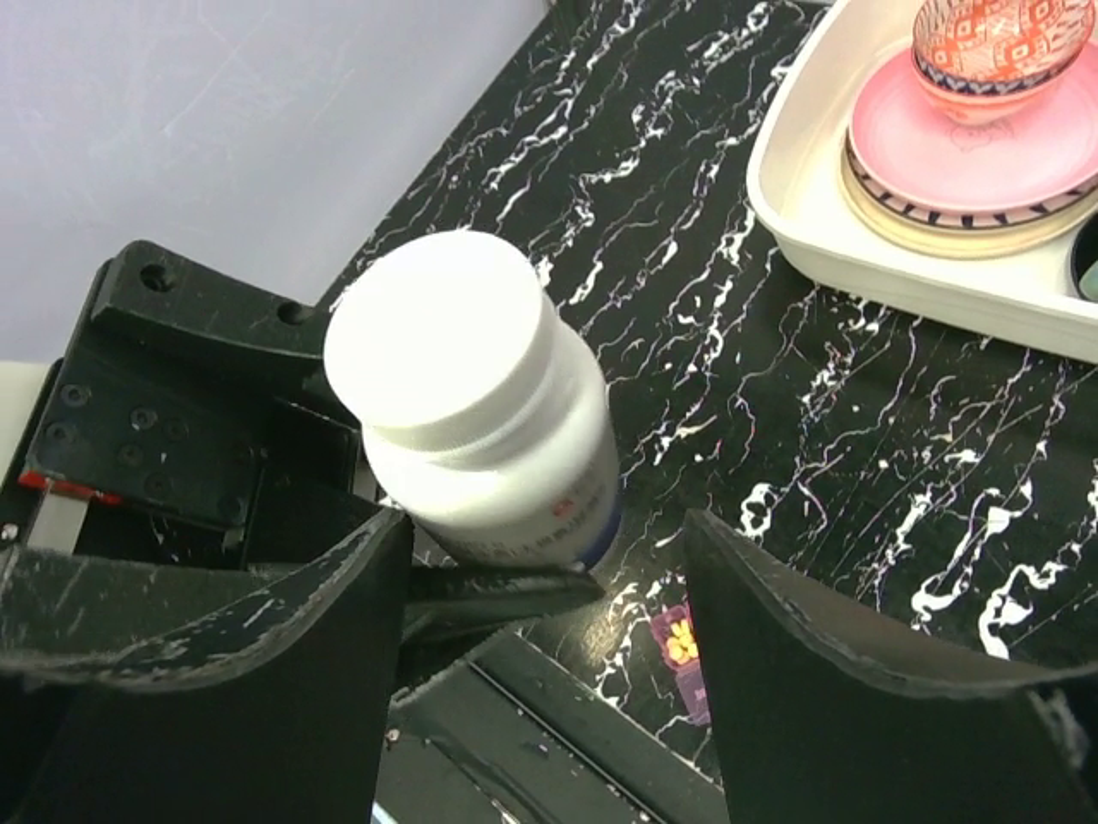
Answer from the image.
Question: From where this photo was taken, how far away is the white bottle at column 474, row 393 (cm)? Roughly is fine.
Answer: About 10 cm.

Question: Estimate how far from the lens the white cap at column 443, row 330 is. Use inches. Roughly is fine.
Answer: 4 in from the camera.

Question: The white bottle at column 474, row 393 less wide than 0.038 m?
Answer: No.

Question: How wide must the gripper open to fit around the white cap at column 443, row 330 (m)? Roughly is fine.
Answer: Maybe 0.04 m.

